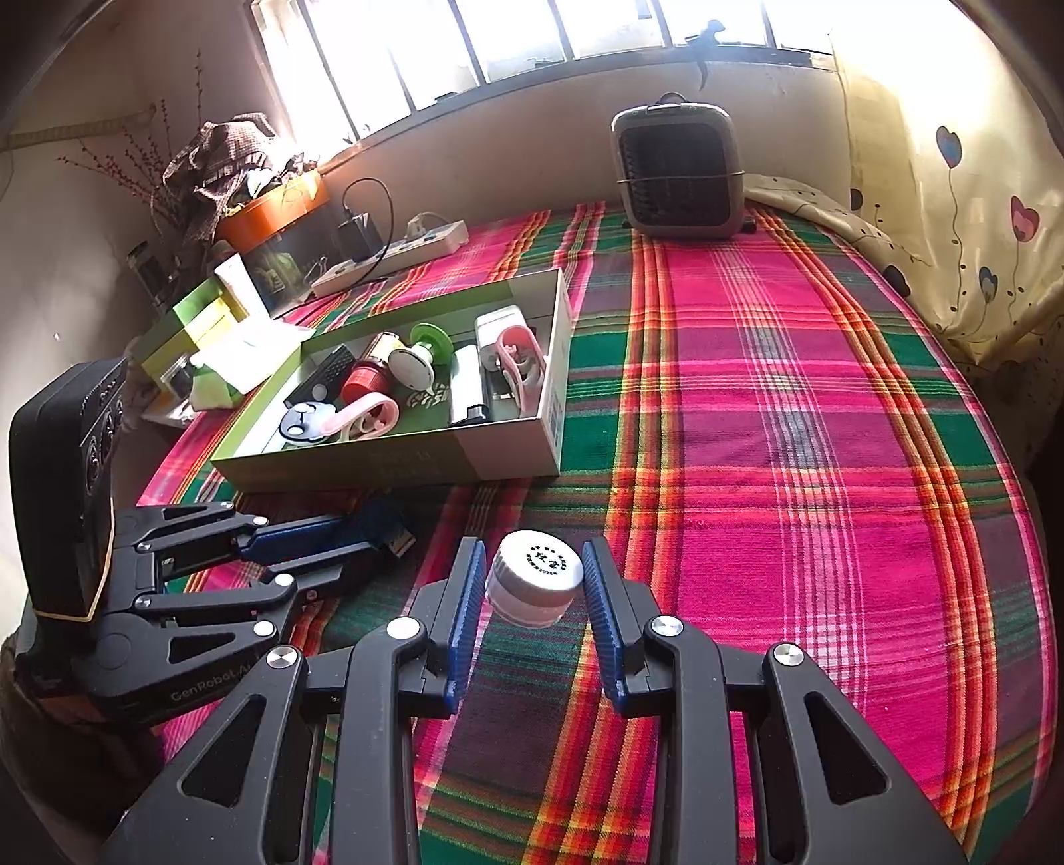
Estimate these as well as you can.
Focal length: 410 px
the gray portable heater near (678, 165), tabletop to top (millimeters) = 124
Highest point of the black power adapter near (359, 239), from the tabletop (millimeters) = 88
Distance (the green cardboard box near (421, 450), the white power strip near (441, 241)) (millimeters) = 395
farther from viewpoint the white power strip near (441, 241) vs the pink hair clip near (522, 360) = white power strip
